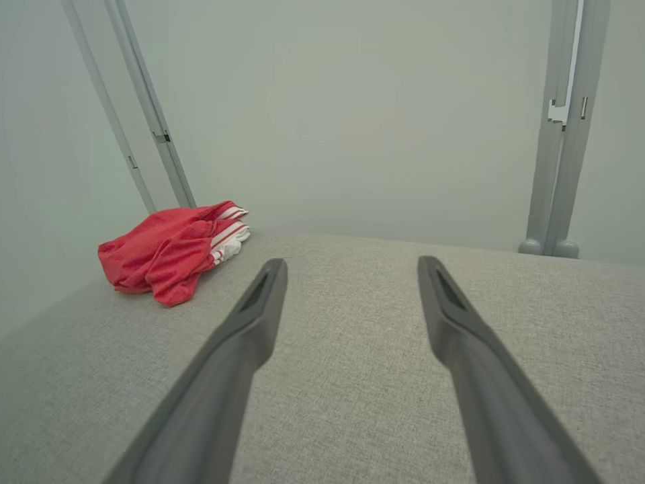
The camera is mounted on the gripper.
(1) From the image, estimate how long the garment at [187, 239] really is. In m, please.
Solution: Roughly 0.210 m.
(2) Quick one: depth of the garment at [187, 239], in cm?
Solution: Roughly 40.8 cm.
